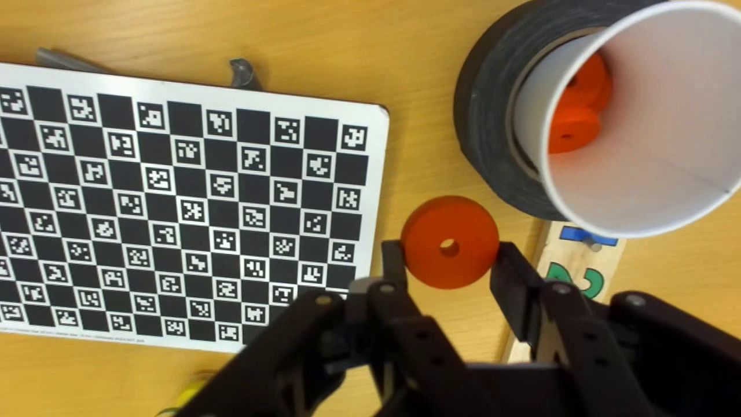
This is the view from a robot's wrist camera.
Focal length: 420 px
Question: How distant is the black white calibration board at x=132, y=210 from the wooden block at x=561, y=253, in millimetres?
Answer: From the wooden block at x=561, y=253 to the black white calibration board at x=132, y=210 it is 286 mm.

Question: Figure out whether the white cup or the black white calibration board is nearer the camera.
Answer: Checking the black white calibration board against the white cup, the one with less depth is the white cup.

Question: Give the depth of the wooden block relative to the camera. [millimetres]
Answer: By my estimate, the wooden block is 288 mm from the camera.

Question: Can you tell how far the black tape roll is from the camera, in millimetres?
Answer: The image puts the black tape roll at a depth of 213 mm.

